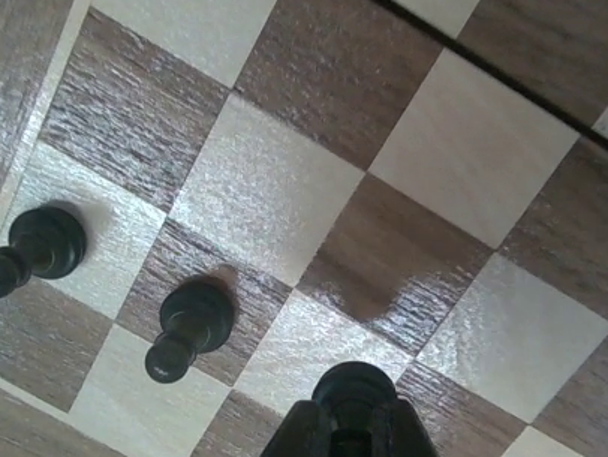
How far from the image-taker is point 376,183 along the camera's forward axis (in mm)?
116

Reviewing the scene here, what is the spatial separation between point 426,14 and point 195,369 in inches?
3.59

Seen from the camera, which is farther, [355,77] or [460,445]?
[460,445]

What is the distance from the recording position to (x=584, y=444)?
128mm

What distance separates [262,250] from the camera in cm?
12.5

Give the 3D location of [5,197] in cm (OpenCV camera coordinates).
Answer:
(-6.4, -0.7, 13.0)

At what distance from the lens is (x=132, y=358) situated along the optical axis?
13.9cm

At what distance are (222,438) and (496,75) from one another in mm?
103

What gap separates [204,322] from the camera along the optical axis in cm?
12.2

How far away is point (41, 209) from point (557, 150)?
0.11 metres

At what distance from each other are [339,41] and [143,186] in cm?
5.0

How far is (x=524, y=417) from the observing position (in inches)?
5.04

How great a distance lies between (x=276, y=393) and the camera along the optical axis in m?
0.14

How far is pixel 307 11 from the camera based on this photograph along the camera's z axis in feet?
0.35

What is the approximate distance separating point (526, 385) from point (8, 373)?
121 millimetres

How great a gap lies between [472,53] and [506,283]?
47 millimetres

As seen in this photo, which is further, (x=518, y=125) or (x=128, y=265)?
(x=128, y=265)

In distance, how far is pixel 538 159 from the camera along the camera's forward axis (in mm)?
109

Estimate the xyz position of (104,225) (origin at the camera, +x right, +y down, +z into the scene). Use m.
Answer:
(-0.042, -0.001, 0.129)

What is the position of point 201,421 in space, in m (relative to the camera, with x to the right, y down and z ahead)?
(-0.024, 0.046, 0.142)
